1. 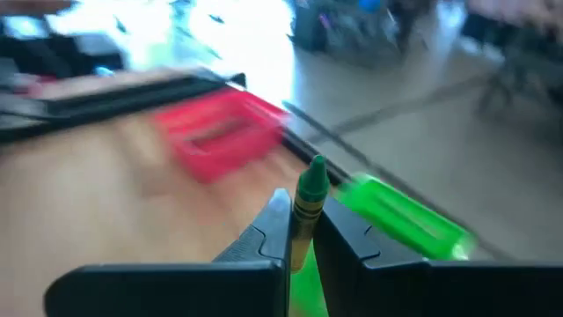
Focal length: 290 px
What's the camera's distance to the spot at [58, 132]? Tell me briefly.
Approximately 0.42 meters.

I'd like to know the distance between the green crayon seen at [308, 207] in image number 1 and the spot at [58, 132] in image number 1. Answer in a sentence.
The distance is about 0.48 meters.

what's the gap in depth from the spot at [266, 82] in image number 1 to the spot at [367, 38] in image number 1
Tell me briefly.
0.65 meters, approximately.

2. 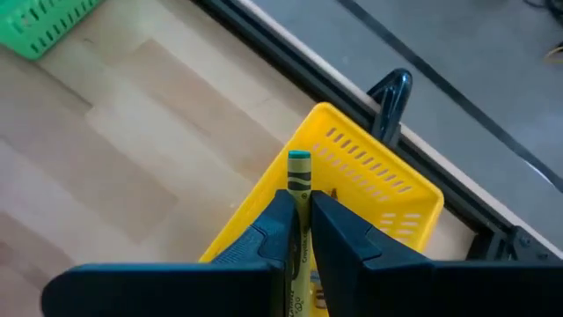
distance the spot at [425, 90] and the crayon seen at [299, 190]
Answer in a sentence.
It comes to 1.49 meters.

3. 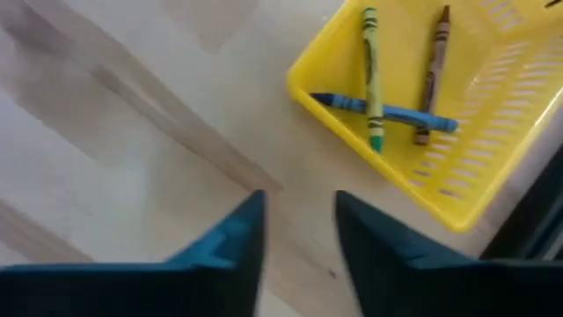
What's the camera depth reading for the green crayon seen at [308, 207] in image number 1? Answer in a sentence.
That's 0.09 meters.

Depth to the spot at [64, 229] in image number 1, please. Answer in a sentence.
Its depth is about 0.29 meters.

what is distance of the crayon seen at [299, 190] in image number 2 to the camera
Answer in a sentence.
Its depth is about 0.11 meters.

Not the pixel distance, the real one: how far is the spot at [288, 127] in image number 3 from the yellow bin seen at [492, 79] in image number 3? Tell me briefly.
Roughly 0.13 meters.

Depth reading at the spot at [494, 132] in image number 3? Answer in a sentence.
It's about 0.16 meters away.

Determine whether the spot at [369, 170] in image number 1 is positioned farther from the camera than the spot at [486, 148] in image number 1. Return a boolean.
False

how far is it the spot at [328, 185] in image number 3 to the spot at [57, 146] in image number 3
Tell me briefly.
Approximately 0.16 meters.

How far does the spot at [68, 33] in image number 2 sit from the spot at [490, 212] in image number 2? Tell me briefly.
Approximately 0.39 meters.

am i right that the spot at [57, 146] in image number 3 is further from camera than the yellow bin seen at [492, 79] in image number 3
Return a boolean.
False

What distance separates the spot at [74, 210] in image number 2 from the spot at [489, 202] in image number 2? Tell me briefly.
About 0.34 meters.

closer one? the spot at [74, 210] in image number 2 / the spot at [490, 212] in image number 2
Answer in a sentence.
The spot at [74, 210] in image number 2 is closer to the camera.

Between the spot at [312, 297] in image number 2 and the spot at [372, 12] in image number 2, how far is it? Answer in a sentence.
The distance is about 1.55 meters.

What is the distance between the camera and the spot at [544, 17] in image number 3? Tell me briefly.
0.17 meters from the camera.

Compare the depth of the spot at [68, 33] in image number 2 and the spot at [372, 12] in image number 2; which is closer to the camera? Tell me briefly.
Going with the spot at [68, 33] in image number 2.

